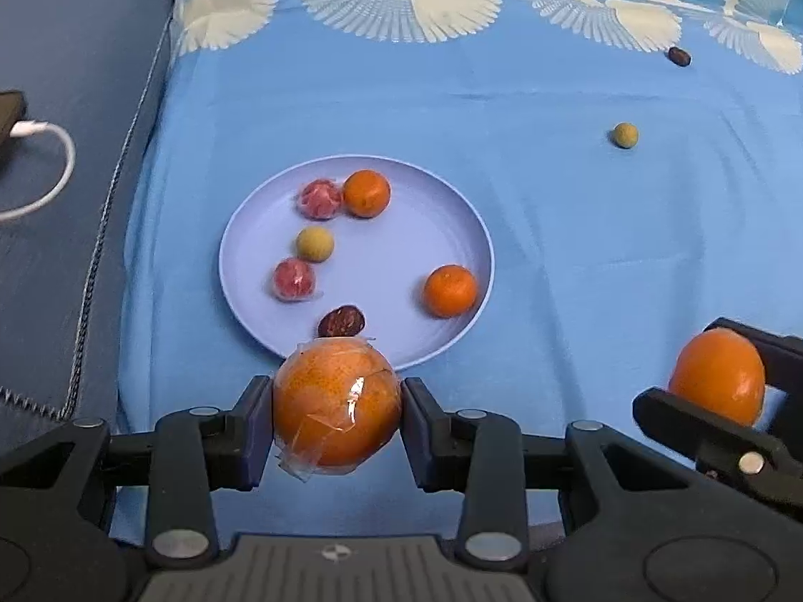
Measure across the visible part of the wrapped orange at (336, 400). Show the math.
Actual span: about 3.7 cm
Edges: (331, 337), (342, 474)
Span in pixels = sqrt((342 - 331)^2 + (474 - 337)^2) = 137 px
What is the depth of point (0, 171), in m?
0.274
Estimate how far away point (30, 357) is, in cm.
26.0
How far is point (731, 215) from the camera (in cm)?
42.3
